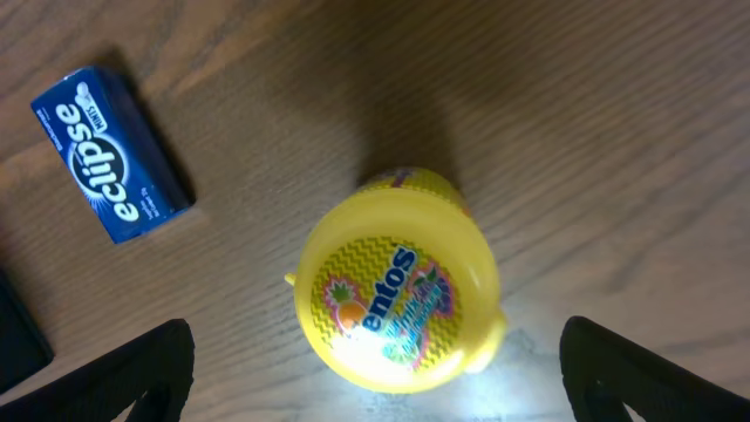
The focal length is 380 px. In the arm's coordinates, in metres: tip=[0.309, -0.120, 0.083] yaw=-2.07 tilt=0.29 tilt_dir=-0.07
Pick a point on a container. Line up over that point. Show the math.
Container: pixel (396, 279)
Spot straight below the gripper: (371, 347)
Error right in the image ≈ 0.006 m
Error up in the image ≈ 0.018 m
Image right, in the arm's axes = (cos(yaw), sin(yaw)) = (cos(-2.07), sin(-2.07)) = (-0.479, -0.878)
Image up, in the arm's axes = (-sin(yaw), cos(yaw)) = (0.878, -0.479)
Move = error right · image right + error up · image up = 0.006 · (-0.479, -0.878) + 0.018 · (0.878, -0.479) = (0.013, -0.014) m
Goal = tip + move = (0.309, -0.120) + (0.013, -0.014) = (0.322, -0.134) m
Distance to move = √(0.013² + (-0.014)²) = 0.019 m
Lined up before moving (within 0.02 m)? 0.019 < 0.02, so yes
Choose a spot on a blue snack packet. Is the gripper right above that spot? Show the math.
Blue snack packet: pixel (91, 121)
Spot straight below the gripper: (371, 347)
Error right in the image ≈ -0.139 m
Error up in the image ≈ 0.061 m
Image right, in the arm's axes = (cos(yaw), sin(yaw)) = (cos(-2.07), sin(-2.07)) = (-0.479, -0.878)
Image up, in the arm's axes = (-sin(yaw), cos(yaw)) = (0.878, -0.479)
Move = error right · image right + error up · image up = -0.139 · (-0.479, -0.878) + 0.061 · (0.878, -0.479) = (0.120, 0.093) m
Goal = tip + move = (0.309, -0.120) + (0.120, 0.093) = (0.429, -0.027) m
Distance to move = √(0.120² + 0.093²) = 0.152 m
Lined up (within 0.02 m)? 0.152 ≥ 0.02, so no
